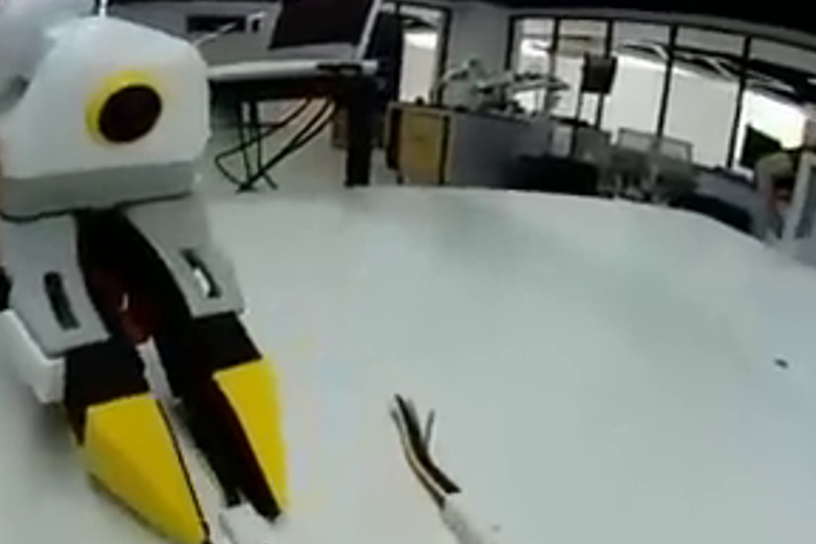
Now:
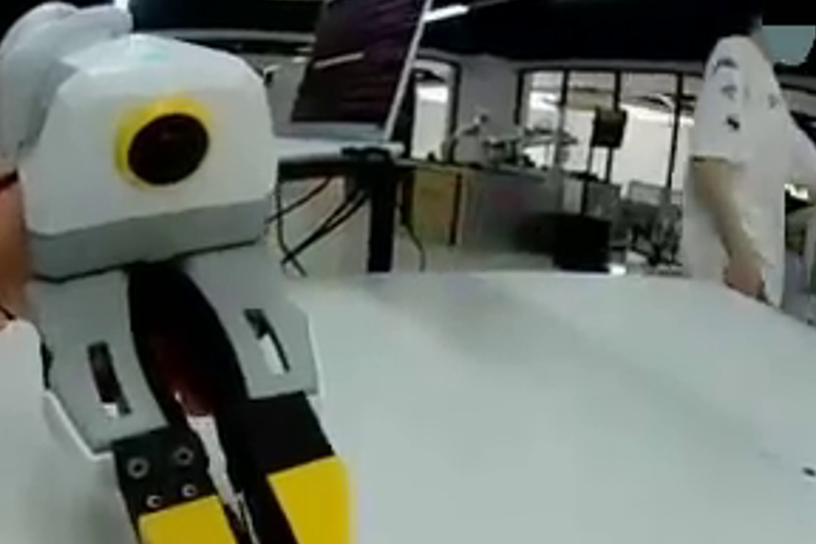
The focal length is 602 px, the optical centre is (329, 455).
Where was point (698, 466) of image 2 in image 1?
[668, 352]
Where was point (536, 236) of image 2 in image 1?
[524, 175]
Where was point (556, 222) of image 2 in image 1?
[545, 164]
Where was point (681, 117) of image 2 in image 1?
[673, 67]
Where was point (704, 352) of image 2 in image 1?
[681, 266]
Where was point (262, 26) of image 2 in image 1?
out of view
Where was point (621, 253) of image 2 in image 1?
[610, 198]
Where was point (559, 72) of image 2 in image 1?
[551, 19]
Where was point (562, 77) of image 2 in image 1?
[553, 25]
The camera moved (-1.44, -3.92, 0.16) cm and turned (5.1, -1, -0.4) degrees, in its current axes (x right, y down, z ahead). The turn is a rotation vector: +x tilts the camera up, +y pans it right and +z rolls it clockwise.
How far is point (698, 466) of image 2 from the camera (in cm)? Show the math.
Match in image 1: (668, 352)
Lens distortion: too large to triangulate
Depth by eye ≈ 31.9 cm
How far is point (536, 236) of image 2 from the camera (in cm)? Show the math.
Match in image 1: (524, 175)
Lens distortion: too large to triangulate
Depth by eye ≈ 483.2 cm
